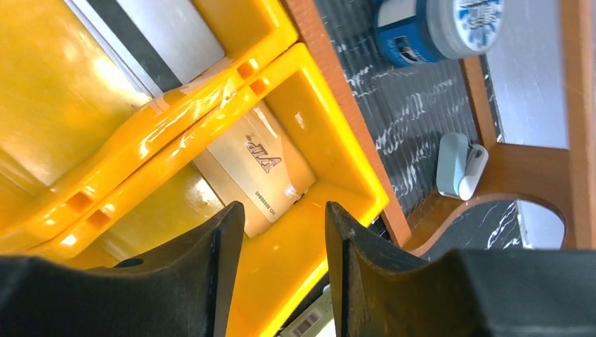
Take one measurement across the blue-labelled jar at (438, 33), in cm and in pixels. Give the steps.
True size ≈ 8.9 cm
Edge pixels: (375, 33), (498, 33)
Apparent size = 498 - 375 = 123 px
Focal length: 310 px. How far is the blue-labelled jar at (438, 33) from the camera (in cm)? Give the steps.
Distance = focal length * true size / apparent size = 310 * 8.9 / 123 = 22.4 cm
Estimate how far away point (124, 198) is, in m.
0.123
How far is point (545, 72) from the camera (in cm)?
36.4
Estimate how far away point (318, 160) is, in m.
0.224
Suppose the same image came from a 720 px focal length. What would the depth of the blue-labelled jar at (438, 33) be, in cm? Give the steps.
Distance = focal length * true size / apparent size = 720 * 8.9 / 123 = 52.1 cm
